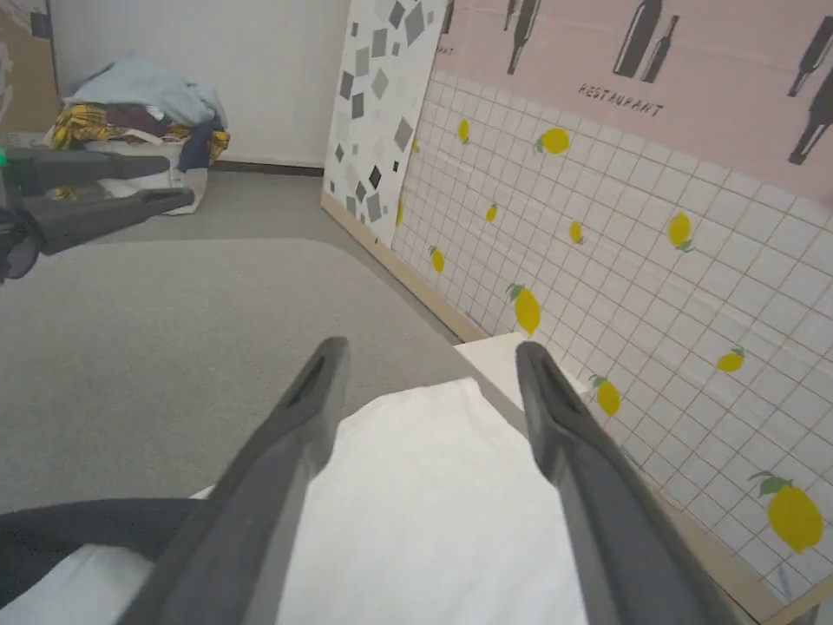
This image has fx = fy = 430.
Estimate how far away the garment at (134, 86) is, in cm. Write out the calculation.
Actual span ≈ 46.4 cm
Edge pixels: (87, 78), (219, 102)
Span in the image = sqrt((219 - 87)^2 + (102 - 78)^2) = 134 px
Distance = focal length * actual span / span in the image = 430 * 46.4 / 134 = 148.9 cm
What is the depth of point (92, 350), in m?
0.349
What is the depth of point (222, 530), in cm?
5.8
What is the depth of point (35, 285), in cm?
40.7
